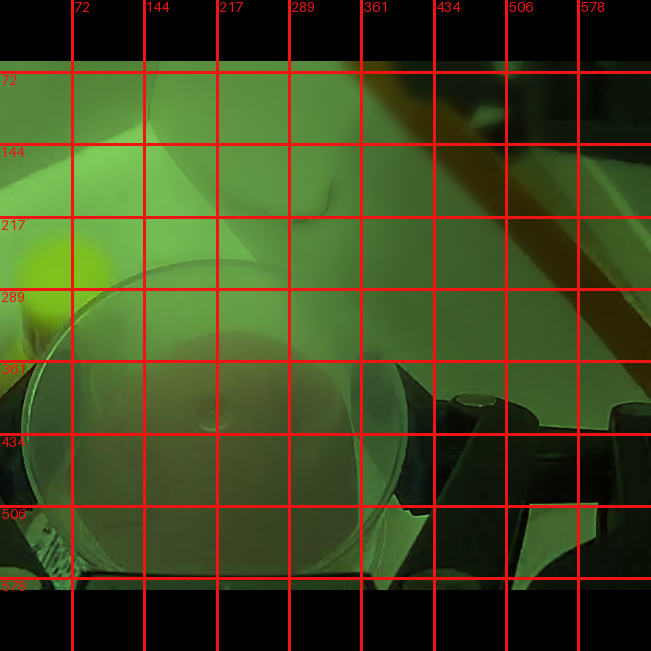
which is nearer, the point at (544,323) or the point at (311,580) the point at (311,580)
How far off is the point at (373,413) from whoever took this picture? ~11.9 centimetres
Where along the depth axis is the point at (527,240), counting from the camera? ~18.5 centimetres
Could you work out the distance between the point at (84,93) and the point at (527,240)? ~15.7 centimetres
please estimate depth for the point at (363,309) ~24.8 centimetres
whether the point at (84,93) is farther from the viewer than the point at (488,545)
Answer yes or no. yes
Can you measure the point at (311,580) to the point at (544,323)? ~14.3 centimetres
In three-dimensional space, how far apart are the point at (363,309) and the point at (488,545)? ~17.7 centimetres
